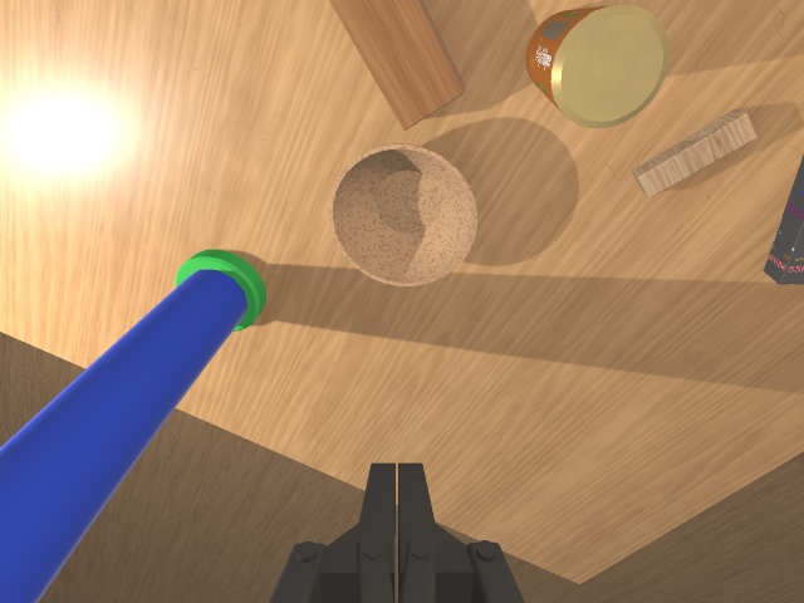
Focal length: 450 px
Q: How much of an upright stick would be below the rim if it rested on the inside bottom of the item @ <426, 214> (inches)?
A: ~1.7 inches.
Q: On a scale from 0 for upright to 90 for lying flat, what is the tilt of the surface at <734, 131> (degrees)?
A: ~89°.
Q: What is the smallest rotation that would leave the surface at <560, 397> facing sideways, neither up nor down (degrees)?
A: ~90°.
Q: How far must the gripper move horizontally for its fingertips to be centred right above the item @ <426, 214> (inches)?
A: ~1.5 inches.
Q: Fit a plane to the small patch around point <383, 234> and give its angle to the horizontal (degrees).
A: ~44°.
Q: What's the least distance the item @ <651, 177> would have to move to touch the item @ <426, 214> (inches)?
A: ~4.9 inches.
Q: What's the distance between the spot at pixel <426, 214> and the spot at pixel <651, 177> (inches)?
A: ~7.0 inches.
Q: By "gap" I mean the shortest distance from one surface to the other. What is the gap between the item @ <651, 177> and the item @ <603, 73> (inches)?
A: ~3.1 inches.
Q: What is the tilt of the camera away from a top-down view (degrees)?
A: ~33°.
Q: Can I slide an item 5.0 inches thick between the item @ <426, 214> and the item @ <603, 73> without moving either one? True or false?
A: False.
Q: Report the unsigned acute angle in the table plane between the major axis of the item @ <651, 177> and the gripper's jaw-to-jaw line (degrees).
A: ~39°.
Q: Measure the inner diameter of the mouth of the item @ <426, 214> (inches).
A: ~4.5 inches.
